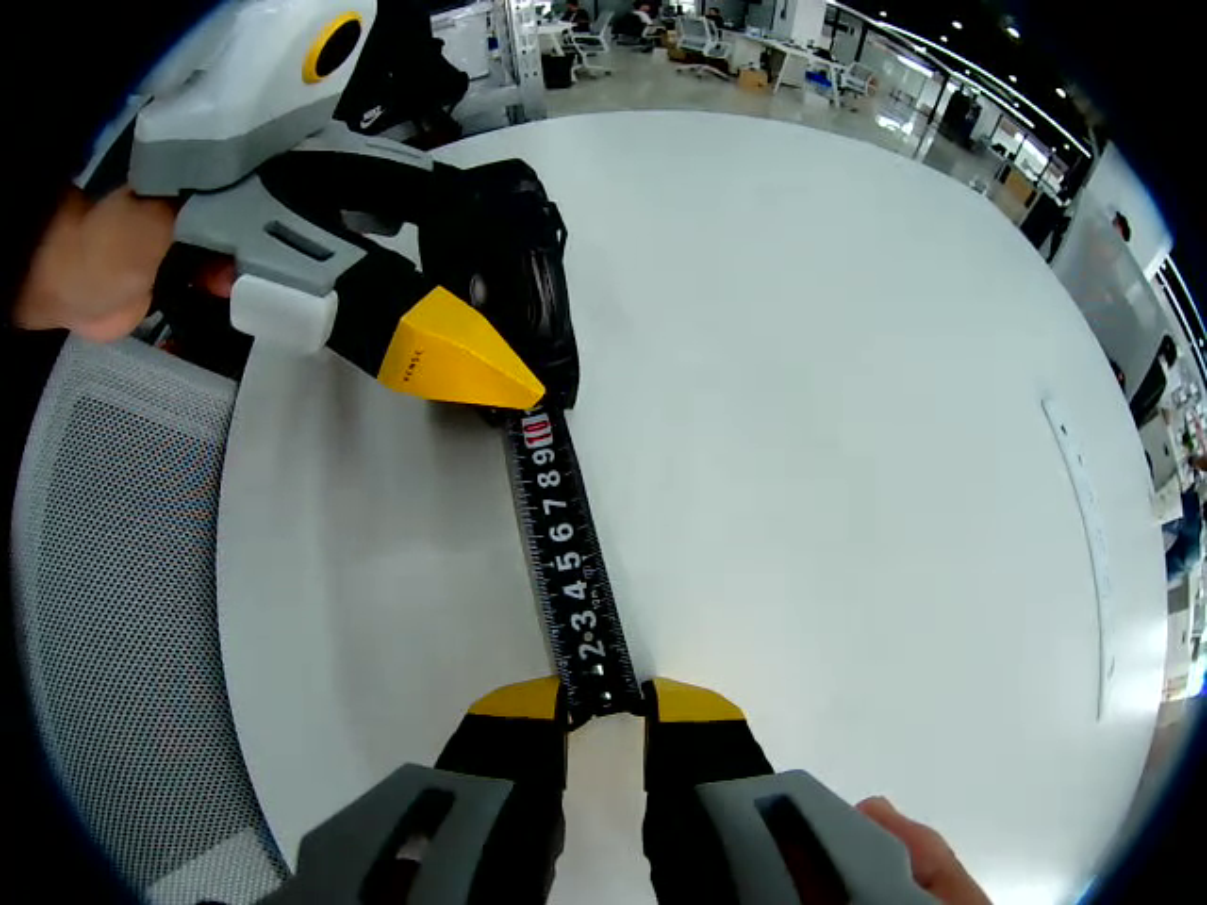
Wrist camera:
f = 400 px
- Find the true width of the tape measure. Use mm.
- I'd say 22 mm.
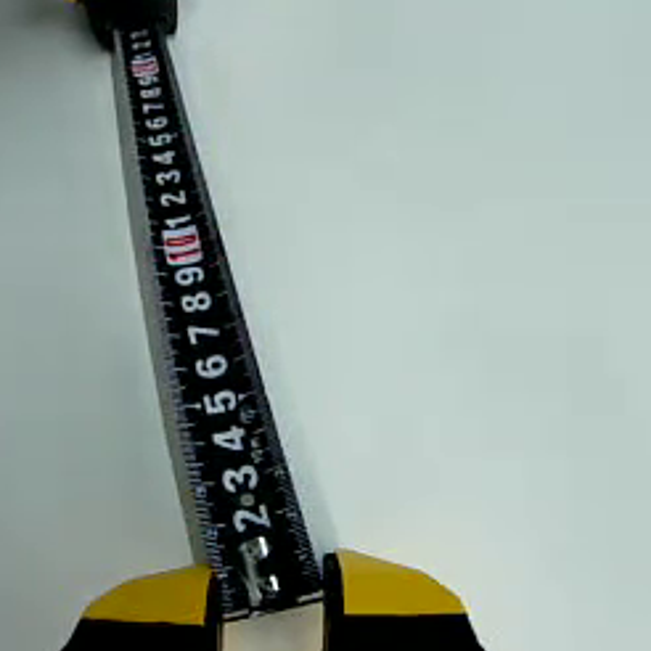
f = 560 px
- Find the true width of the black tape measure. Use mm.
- I'd say 26 mm.
